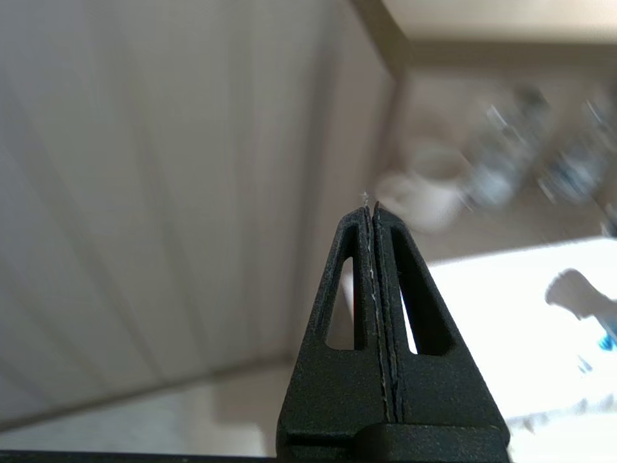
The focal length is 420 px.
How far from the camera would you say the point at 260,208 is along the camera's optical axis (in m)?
0.68

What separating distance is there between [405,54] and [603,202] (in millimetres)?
597

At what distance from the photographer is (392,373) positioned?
0.08 m

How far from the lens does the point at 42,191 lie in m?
0.56

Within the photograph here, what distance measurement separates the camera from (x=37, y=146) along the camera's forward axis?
20.13 inches

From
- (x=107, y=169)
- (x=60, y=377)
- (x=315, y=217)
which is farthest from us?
(x=60, y=377)

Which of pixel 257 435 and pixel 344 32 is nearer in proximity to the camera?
pixel 344 32

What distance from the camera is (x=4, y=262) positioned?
64.0 centimetres

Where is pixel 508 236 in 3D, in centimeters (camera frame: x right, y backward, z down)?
(30.9, -63.6, 0.9)

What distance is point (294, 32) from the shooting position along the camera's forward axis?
18.60 inches

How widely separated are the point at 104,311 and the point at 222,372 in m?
0.43

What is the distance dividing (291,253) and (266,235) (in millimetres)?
77

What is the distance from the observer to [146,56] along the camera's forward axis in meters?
0.46

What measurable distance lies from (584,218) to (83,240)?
794 mm

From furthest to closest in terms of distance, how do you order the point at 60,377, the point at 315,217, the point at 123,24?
the point at 60,377
the point at 315,217
the point at 123,24

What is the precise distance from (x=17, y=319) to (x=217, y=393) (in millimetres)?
594

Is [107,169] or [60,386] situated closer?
[107,169]

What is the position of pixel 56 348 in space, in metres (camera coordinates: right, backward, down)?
(-0.499, -0.848, 0.233)

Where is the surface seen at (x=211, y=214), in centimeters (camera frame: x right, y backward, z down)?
(-15.3, -66.3, -2.6)

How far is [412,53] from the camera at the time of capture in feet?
0.97

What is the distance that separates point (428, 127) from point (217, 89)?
0.934 ft

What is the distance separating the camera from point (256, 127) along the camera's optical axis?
1.824ft

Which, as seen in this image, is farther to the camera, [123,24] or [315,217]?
[315,217]
